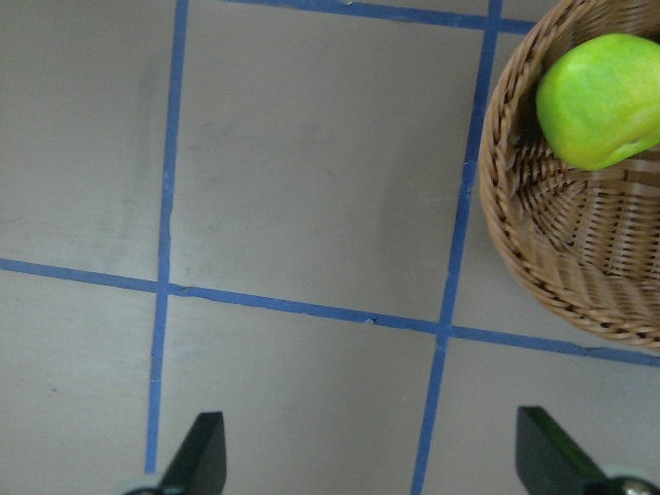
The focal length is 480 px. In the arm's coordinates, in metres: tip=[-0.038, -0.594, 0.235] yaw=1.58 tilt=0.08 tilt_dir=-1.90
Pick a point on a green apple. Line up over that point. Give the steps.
Green apple: pixel (599, 93)
Spot straight below the gripper: (369, 293)
Offset right in the picture ≈ 0.138 m
Offset up in the picture ≈ 0.136 m
Picture right, in the arm's axes = (cos(yaw), sin(yaw)) = (cos(1.58), sin(1.58)) = (-0.009, 1.000)
Picture up, in the arm's axes = (-sin(yaw), cos(yaw)) = (-1.000, -0.009)
Move = offset right × picture right + offset up × picture up = 0.138 × (-0.009, 1.000) + 0.136 × (-1.000, -0.009) = (-0.137, 0.137) m
Target = tip + move = (-0.038, -0.594) + (-0.137, 0.137) = (-0.175, -0.457) m
Length of the move = √((-0.137)² + 0.137²) = 0.194 m
Lined up before moving (within 0.02 m)? 0.194 ≥ 0.02, so no
